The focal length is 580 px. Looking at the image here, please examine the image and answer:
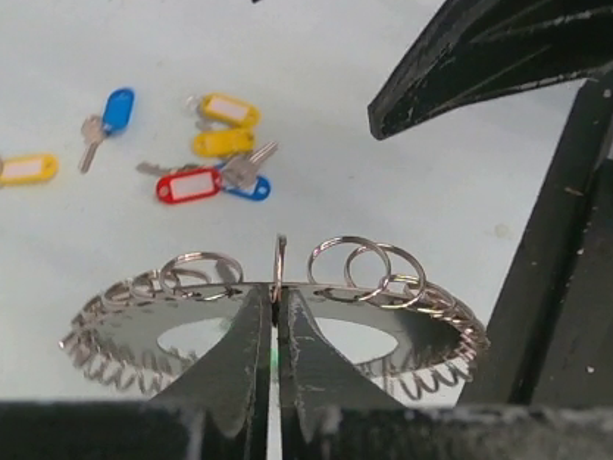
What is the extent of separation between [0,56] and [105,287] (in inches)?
9.20

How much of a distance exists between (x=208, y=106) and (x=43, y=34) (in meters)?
0.17

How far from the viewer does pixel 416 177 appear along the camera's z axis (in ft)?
1.50

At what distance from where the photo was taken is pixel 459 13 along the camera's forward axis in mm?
160

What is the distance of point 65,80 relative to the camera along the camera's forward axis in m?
0.46

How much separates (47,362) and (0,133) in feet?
0.62

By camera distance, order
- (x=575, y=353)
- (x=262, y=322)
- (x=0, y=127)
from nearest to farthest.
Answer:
(x=262, y=322) → (x=575, y=353) → (x=0, y=127)

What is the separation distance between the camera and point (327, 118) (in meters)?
0.47

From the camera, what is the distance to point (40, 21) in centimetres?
48.9

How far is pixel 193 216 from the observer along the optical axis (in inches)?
16.37

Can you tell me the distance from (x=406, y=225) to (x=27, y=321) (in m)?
0.27

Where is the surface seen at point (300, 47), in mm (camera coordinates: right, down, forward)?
(-6, -161, 509)

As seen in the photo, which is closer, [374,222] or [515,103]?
[374,222]

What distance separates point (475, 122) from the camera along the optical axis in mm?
491

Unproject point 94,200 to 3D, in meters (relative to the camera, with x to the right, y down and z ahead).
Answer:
(-0.155, -0.021, 0.413)

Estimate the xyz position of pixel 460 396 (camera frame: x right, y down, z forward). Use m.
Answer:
(0.101, 0.109, 0.381)

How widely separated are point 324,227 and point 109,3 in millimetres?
290

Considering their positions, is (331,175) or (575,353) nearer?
(575,353)

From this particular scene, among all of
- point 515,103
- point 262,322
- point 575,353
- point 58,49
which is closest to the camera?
point 262,322

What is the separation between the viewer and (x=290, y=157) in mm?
451

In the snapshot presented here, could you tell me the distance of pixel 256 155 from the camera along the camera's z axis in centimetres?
44.5

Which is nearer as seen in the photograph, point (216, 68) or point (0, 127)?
point (0, 127)

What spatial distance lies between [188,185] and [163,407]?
393 mm
